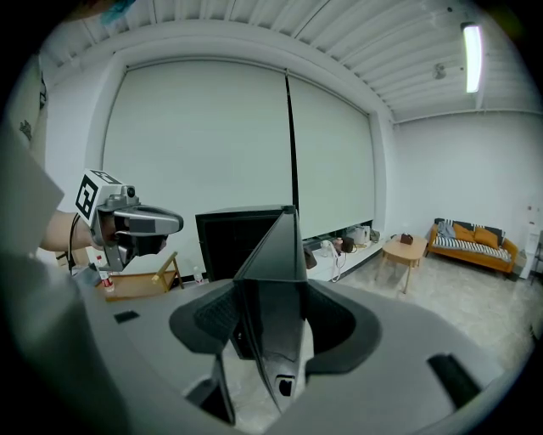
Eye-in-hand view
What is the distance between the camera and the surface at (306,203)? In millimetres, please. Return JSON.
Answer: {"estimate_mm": 1340}
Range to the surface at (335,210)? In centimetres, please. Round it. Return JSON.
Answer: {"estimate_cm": 155}
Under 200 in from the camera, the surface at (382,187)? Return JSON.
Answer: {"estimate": true}
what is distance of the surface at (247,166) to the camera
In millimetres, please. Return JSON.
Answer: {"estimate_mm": 1062}
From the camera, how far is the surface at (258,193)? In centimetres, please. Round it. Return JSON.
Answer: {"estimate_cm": 114}
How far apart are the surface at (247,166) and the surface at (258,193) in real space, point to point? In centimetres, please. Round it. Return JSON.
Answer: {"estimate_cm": 26}
